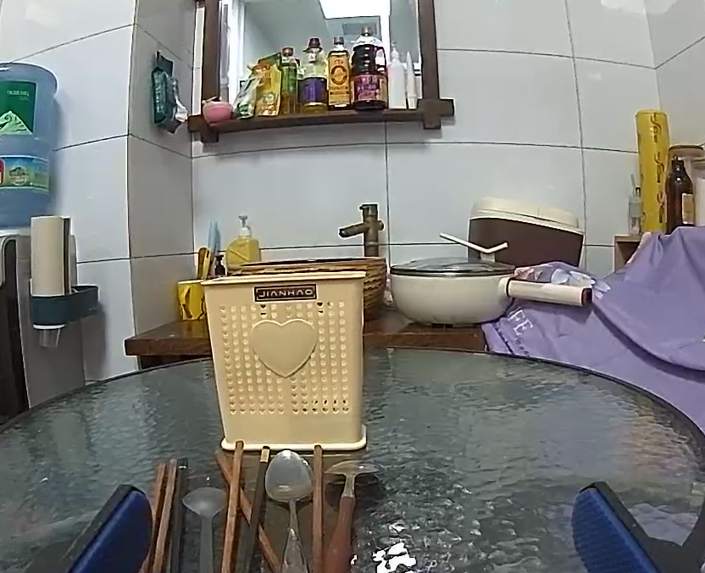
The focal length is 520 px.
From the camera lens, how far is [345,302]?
438mm

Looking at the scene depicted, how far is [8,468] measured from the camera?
1.290 ft

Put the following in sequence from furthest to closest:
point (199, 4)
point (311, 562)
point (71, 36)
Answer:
point (199, 4)
point (71, 36)
point (311, 562)

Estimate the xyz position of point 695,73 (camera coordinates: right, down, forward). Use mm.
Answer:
(960, -631, 1157)

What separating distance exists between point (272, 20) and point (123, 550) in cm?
168.1

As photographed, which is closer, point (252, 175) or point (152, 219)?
point (152, 219)

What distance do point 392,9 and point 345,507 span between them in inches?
60.43

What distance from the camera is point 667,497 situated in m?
0.314

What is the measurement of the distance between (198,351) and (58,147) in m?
0.654

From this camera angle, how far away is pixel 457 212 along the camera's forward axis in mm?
1489

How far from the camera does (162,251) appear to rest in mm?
1335

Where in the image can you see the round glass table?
[530,466]

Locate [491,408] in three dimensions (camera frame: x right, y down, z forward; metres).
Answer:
(0.156, 0.135, 0.559)

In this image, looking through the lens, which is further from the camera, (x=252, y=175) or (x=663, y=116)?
(x=252, y=175)

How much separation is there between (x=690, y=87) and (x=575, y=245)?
626 mm

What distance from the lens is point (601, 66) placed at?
1413 mm

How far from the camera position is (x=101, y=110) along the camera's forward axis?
3.721 ft

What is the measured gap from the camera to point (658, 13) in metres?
1.296
